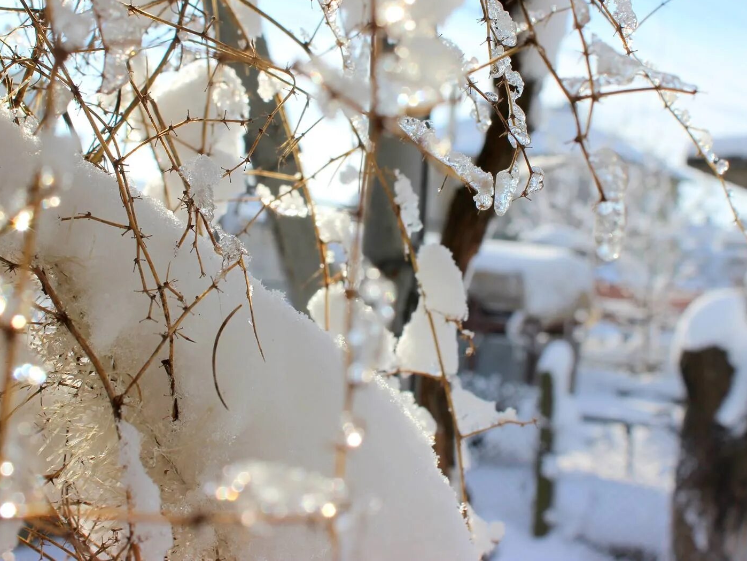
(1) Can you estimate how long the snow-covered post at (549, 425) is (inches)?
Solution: approx. 34.5 in
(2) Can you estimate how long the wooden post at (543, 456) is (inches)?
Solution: approx. 28.1 in
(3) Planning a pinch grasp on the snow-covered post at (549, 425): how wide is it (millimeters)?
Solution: approx. 108 mm
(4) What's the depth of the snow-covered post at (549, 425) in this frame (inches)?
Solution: approx. 156.6 in
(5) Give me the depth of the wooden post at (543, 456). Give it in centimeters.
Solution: approx. 399.7 cm
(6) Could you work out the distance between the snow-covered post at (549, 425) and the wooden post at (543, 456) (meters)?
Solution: approx. 0.142 m
